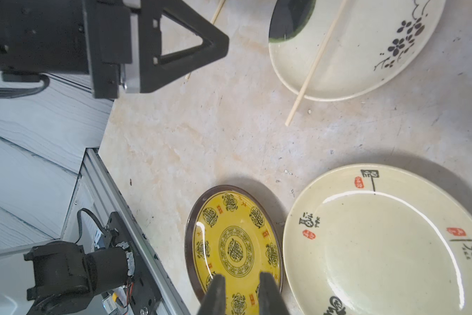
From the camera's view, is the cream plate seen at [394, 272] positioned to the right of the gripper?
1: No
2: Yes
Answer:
2
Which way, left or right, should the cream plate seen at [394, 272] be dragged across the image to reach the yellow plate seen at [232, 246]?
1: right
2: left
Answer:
2
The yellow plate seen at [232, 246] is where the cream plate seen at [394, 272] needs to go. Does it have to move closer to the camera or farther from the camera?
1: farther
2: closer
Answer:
1
